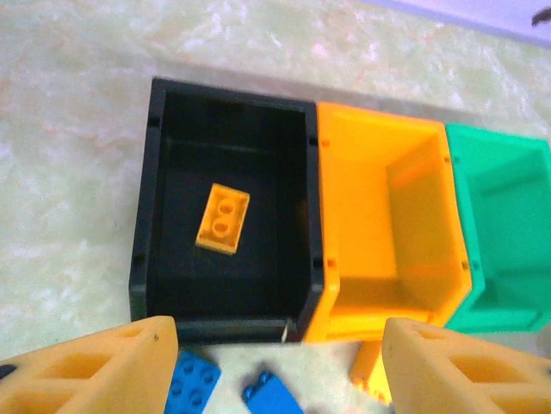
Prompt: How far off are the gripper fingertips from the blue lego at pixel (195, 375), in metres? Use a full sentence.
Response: The blue lego at pixel (195, 375) is located 0.182 metres from the end effector's fingertips.

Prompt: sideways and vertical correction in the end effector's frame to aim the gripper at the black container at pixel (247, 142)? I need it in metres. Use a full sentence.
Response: To line the gripper up with the black container at pixel (247, 142) in its own frame, it should move 0.031 metres left and 0.026 metres down.

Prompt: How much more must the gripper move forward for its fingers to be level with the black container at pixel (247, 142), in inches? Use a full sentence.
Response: Along the gripper's pointing direction, the black container at pixel (247, 142) lies ahead of the fingertips by 8.9 inches.

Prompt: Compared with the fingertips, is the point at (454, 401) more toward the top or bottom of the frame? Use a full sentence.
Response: The point at (454, 401) is nearer the bottom of the frame than the fingertips.

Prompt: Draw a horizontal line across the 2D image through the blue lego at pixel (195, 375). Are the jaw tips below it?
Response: No.

